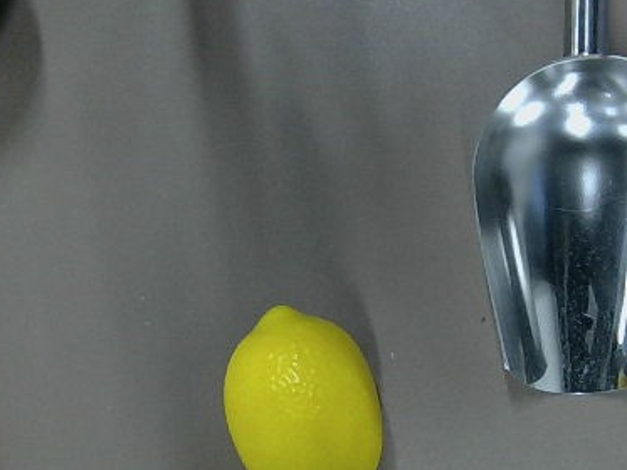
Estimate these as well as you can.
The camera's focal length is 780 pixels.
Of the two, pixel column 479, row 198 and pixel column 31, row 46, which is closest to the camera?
pixel column 479, row 198
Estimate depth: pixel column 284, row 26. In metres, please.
0.389 meters
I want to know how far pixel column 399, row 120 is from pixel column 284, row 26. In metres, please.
0.073 meters
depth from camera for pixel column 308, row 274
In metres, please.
0.373 meters
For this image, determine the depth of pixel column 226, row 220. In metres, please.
0.384 meters
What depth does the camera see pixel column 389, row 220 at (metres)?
0.369 meters
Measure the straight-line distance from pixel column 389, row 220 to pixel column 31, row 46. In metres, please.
0.202 meters
